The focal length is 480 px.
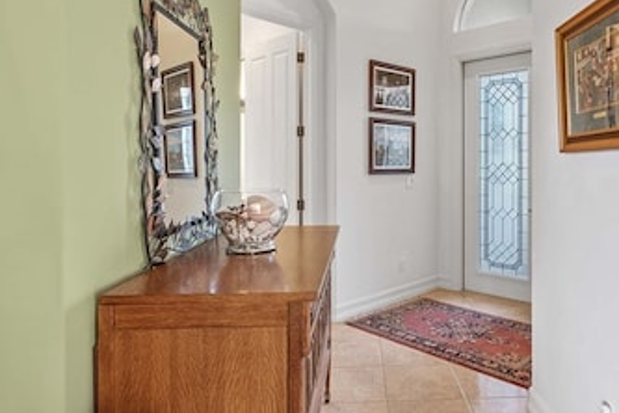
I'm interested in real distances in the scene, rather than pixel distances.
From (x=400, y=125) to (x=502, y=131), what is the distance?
0.91 metres

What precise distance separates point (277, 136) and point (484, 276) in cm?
219

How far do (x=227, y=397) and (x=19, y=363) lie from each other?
0.45 meters

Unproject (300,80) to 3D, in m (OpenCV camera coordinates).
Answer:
(-0.04, -0.97, 3.73)

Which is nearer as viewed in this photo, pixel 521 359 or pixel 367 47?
pixel 521 359

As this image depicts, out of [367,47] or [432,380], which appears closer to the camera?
[432,380]

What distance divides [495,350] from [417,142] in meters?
1.90

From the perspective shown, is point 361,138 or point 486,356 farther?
point 361,138

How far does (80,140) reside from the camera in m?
1.20

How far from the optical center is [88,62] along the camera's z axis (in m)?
1.21

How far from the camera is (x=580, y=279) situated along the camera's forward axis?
5.50ft

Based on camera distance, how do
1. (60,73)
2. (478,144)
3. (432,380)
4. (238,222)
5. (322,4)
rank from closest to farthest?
(60,73)
(238,222)
(432,380)
(322,4)
(478,144)

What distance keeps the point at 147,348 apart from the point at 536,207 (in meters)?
1.75

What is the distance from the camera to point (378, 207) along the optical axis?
390cm

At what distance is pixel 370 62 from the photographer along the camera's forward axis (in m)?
3.74

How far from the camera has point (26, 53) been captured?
1119 mm

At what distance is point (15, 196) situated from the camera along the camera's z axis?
1136 millimetres

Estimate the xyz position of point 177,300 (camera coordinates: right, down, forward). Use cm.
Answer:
(-30, 22, 126)

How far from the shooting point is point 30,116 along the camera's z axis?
1130 millimetres

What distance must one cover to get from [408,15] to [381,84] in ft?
2.38

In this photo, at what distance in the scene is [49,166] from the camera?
3.75ft

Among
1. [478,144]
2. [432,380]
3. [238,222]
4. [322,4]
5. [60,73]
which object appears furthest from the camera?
[478,144]

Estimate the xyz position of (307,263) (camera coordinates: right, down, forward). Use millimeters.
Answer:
(10, 180, 1589)
